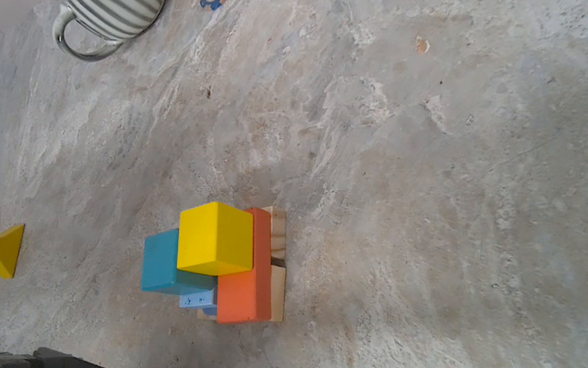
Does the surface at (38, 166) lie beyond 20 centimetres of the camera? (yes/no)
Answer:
yes
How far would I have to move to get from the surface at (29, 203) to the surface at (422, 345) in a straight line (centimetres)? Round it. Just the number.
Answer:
48
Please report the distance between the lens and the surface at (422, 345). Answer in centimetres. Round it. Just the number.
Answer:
20
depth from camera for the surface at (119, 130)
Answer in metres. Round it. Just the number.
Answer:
0.42
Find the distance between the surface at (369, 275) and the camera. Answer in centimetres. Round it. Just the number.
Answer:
22
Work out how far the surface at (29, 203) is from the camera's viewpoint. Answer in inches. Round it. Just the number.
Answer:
20
